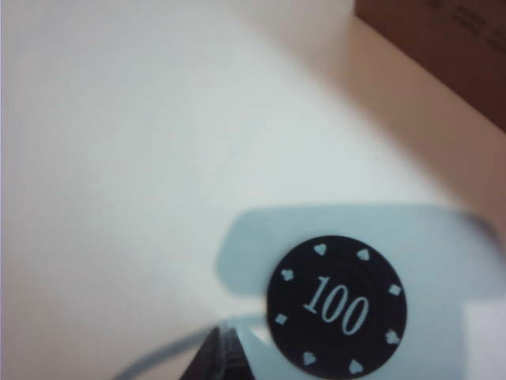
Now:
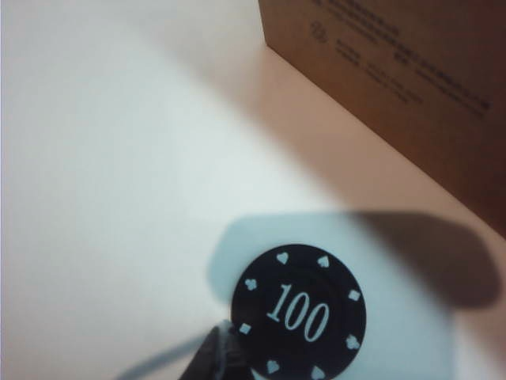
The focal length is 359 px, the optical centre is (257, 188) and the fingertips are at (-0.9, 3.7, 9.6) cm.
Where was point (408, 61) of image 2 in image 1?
out of view
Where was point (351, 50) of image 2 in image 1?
[474, 17]
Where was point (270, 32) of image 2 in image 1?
[363, 1]
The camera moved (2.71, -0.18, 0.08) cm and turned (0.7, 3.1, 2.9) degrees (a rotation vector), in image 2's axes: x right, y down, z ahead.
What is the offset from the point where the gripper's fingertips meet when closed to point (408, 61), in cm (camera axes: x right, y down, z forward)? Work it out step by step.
Match in image 1: out of view, so can't triangulate
Depth by eye ~ 8.3 cm
Right of the camera = (x - centre x) * depth / focal length = (408 - 257) * 8.3 / 359 = 3.5 cm
Down from the camera = (y - centre y) * depth / focal length = (61 - 188) * 8.3 / 359 = -2.9 cm
Offset = (right, down, depth) - fingertips = (3.5, -2.9, 8.3) - (-0.9, 3.7, 9.6) = (4.4, -6.6, -1.3) cm
If I closed now, would that point be between the fingertips? no
